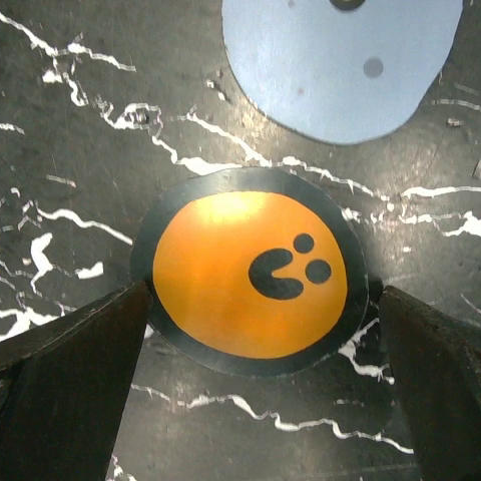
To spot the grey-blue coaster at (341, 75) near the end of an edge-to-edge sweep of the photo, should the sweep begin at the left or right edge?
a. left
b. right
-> a
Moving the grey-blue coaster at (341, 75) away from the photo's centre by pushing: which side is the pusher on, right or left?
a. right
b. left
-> b
